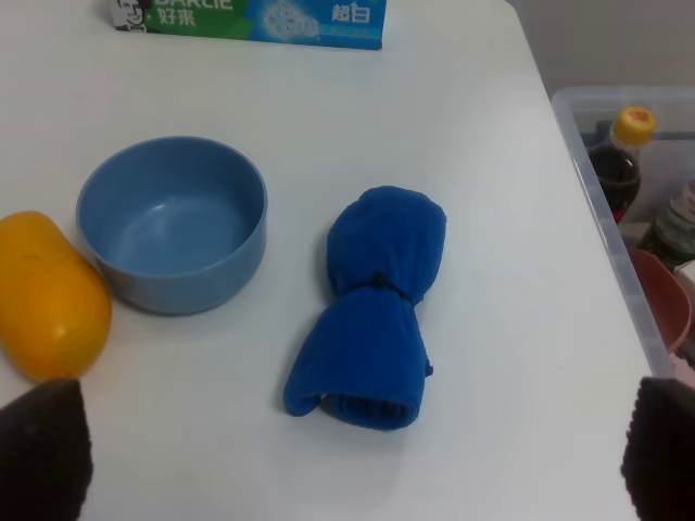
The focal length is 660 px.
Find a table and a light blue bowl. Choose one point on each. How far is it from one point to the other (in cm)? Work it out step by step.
Table: at (521, 359), depth: about 42.2 cm
Light blue bowl: at (173, 233), depth: about 45.7 cm
Gap across the image: about 24.5 cm
Depth gap = 45.7 - 42.2 = 3.5 cm
Distance = sqrt(gap across the image^2 + depth gap^2) = sqrt(24.5^2 + 3.5^2) = 24.7 cm
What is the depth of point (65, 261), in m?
0.39
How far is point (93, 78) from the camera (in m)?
0.55
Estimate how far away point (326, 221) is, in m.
0.48
